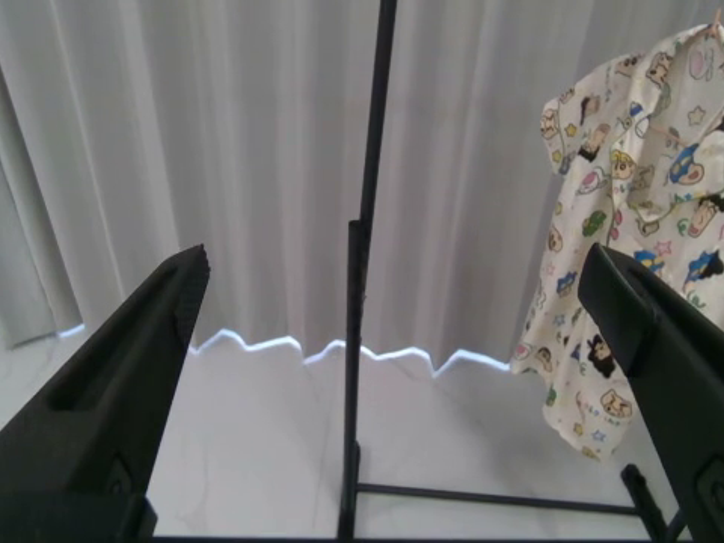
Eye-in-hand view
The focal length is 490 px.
Determine the distance from point <157, 38> to point <245, 462>. [meters]

1.03 m

How far does the camera sit from point <515, 169>? [meters]

1.29 m

what is distance of point <38, 115> to the camera
[meters]

1.18 m

